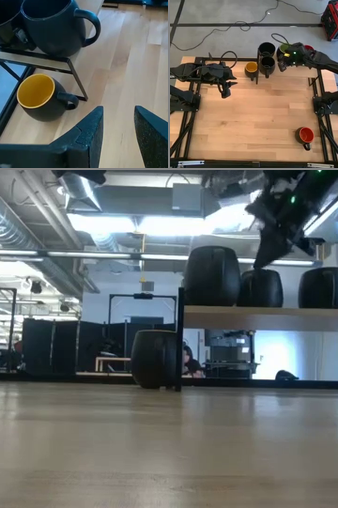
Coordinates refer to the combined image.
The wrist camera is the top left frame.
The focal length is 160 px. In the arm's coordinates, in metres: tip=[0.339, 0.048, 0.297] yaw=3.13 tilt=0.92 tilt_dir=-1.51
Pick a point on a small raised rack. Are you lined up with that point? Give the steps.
Small raised rack: at (38, 64)
Spot straight below the gripper: (120, 163)
Error right in the picture: about -0.158 m
Error up in the picture: about 0.167 m
Picture right, in the arm's axes = (cos(yaw), sin(yaw)) = (cos(3.13), sin(3.13)) = (-1.000, 0.012)
Picture up, in the arm's axes = (-sin(yaw), cos(yaw)) = (-0.012, -1.000)
Move = error right * picture right + error up * picture up = -0.158 * (-1.000, 0.012) + 0.167 * (-0.012, -1.000) = (0.156, -0.169) m
Target = tip + move = (0.339, 0.048) + (0.156, -0.169) = (0.495, -0.121) m
Length of the move = sqrt(0.156^2 + (-0.169)^2) = 0.230 m
Lined up (within 0.02 m)? 0.230 >= 0.02, so no
